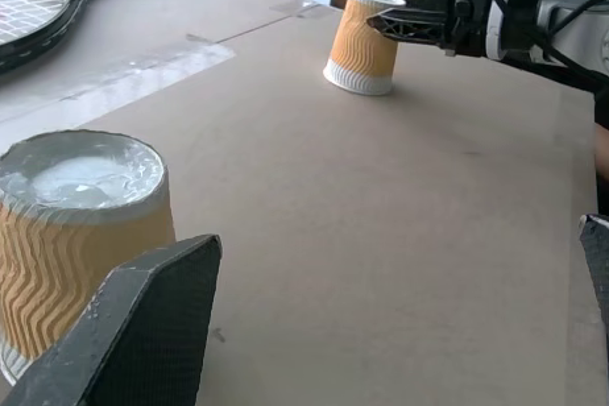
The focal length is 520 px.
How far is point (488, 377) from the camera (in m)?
0.26
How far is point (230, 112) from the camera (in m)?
0.41
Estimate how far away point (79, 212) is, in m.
0.16
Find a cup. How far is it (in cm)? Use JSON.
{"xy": [360, 66], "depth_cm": 48.7}
